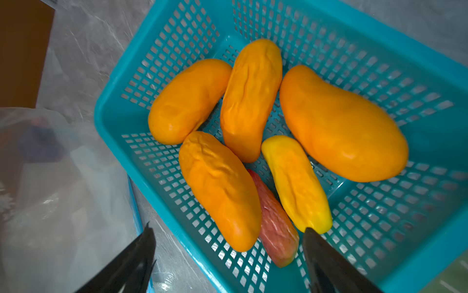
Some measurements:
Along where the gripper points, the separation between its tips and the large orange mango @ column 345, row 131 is 92 millimetres.
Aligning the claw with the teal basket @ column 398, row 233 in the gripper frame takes 142 millimetres right and 37 millimetres down.
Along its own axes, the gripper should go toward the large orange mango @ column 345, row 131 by 117 millimetres right and 23 millimetres up.
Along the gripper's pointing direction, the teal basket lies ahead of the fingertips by 30 millimetres.
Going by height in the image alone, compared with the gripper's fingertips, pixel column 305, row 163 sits higher.
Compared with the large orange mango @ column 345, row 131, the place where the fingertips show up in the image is lower.
